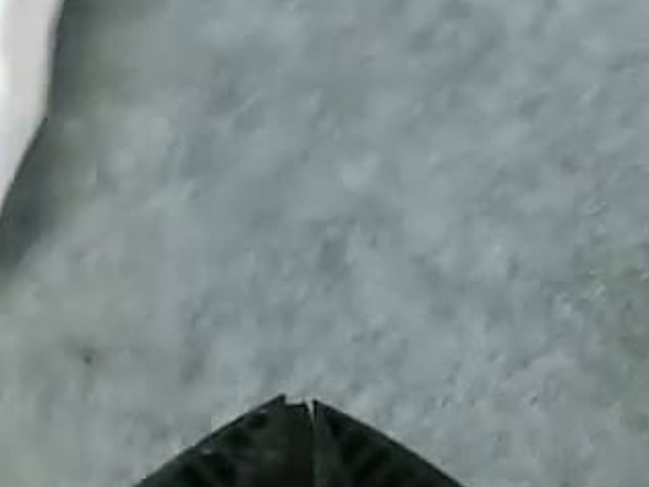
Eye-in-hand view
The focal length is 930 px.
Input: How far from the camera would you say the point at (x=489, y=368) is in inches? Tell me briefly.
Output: Approximately 10.4 inches.
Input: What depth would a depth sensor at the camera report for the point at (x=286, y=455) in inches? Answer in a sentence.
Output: The depth is 4.9 inches.
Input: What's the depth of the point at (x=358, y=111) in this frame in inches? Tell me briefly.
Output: Roughly 9.6 inches from the viewpoint.
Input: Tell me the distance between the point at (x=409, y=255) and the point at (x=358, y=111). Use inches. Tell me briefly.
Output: Estimated: 1.6 inches.
